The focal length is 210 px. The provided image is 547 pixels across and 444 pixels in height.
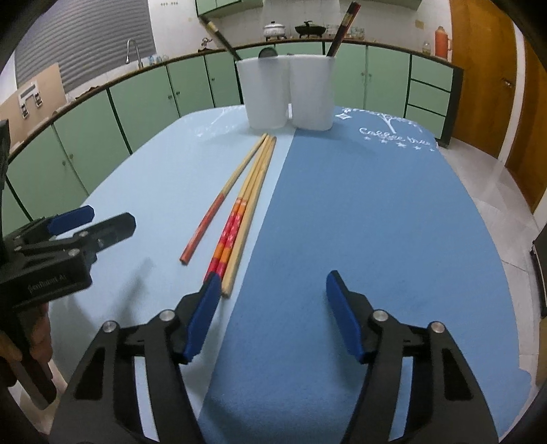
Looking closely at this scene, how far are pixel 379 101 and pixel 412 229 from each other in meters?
1.80

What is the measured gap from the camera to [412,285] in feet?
0.40

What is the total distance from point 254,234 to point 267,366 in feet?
0.33

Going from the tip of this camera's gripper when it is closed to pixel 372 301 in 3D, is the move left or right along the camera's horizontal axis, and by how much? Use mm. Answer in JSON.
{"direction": "right", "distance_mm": 62}

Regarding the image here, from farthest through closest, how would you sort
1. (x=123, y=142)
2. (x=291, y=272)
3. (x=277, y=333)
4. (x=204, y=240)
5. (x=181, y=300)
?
(x=123, y=142) → (x=204, y=240) → (x=291, y=272) → (x=277, y=333) → (x=181, y=300)

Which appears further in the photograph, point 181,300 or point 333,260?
point 333,260

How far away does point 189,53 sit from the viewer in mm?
1632

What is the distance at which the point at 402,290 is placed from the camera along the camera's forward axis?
12.0cm

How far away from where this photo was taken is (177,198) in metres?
0.21

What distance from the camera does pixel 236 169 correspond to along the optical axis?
23.2cm

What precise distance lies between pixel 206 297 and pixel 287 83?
11.97 inches

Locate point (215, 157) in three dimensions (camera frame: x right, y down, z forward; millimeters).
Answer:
(-80, -90, 268)

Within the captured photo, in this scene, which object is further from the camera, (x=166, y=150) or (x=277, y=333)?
(x=166, y=150)

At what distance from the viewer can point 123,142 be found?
1097 millimetres

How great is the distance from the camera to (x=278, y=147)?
27.1 centimetres

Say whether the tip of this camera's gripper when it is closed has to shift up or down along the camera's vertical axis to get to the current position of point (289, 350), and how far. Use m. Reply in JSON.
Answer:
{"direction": "down", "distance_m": 0.036}

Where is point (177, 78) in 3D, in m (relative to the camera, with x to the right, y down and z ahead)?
(-0.760, -1.138, 1.217)

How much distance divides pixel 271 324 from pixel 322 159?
0.19m

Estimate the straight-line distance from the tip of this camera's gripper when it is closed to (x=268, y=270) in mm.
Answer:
16

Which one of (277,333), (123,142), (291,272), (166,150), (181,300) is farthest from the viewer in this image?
(123,142)

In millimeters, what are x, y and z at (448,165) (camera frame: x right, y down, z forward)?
(261, -88, 225)

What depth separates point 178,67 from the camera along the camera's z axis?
117.2 cm

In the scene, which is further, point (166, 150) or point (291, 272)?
point (166, 150)

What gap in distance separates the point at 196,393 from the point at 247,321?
58 mm

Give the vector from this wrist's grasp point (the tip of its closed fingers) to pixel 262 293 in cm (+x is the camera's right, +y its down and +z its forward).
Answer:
(-0.9, 0.9, 0.2)

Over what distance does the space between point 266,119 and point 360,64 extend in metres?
1.63

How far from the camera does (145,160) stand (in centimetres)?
30.4
